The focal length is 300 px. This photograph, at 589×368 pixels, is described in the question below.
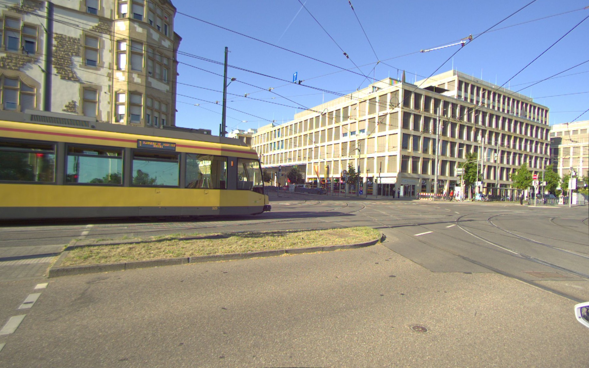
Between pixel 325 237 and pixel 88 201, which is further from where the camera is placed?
pixel 88 201

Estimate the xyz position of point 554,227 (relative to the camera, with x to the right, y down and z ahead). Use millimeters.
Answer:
(10774, 1658, 12648)

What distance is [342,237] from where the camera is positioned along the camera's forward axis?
8014 mm

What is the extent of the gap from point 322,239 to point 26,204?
28.8 feet

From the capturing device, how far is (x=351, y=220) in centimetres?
1268

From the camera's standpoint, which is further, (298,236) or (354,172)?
(354,172)

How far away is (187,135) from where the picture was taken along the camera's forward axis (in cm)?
1145

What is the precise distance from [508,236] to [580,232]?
3845mm

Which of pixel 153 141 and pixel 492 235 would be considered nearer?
pixel 492 235

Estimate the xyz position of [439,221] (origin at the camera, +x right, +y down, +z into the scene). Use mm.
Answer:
(6456, 1532, 13656)

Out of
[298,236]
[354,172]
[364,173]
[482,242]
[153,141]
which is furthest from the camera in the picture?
[364,173]

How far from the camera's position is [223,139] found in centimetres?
1215

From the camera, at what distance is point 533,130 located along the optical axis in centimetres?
7900

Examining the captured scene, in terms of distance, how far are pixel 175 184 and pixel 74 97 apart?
52.7 feet

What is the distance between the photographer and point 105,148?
9.96 metres

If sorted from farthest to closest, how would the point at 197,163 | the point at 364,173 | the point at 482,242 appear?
the point at 364,173
the point at 197,163
the point at 482,242

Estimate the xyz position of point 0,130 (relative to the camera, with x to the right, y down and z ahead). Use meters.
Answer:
(-8.50, -1.54, 8.67)

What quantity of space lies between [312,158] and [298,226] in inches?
2624

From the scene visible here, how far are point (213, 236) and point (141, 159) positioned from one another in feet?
16.2

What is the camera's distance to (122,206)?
10.2 m

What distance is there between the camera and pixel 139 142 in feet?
34.2

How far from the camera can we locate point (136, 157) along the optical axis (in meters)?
10.4

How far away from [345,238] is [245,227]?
3.58 meters
